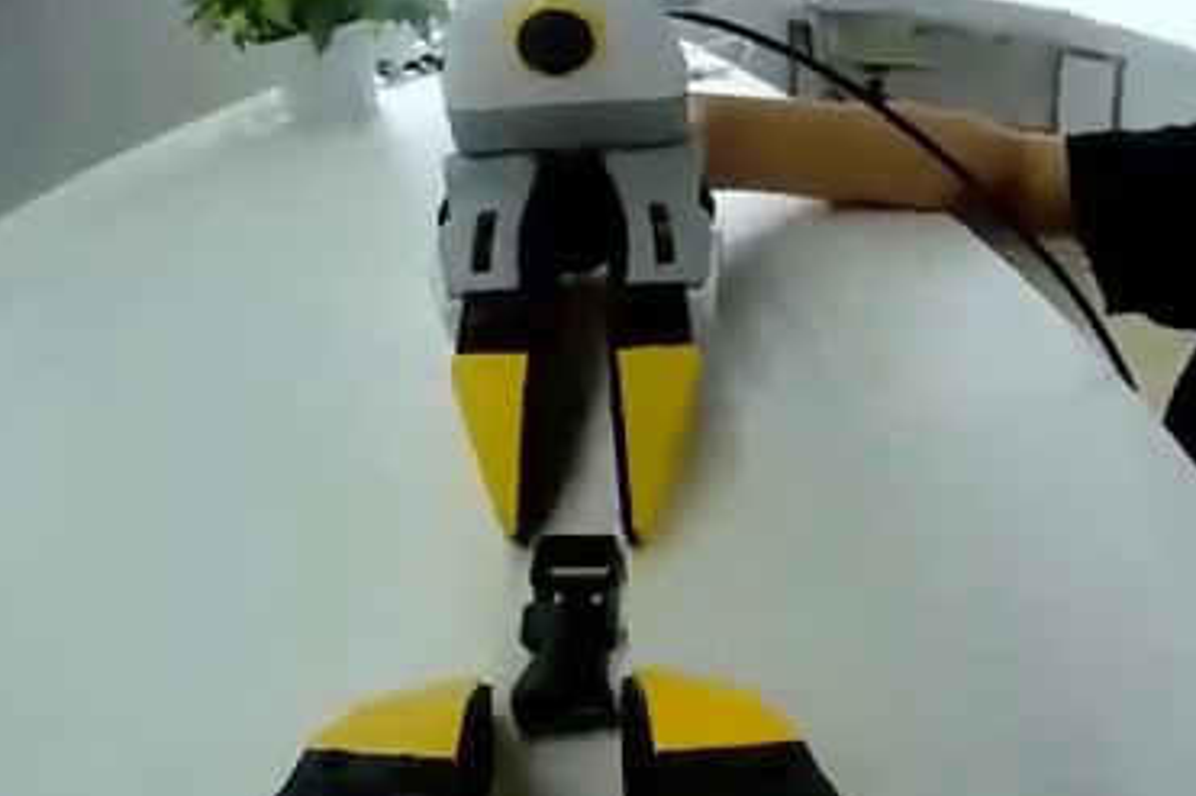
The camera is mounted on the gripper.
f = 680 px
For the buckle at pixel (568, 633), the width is 2 cm.
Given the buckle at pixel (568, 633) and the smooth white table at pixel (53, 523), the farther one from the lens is the smooth white table.
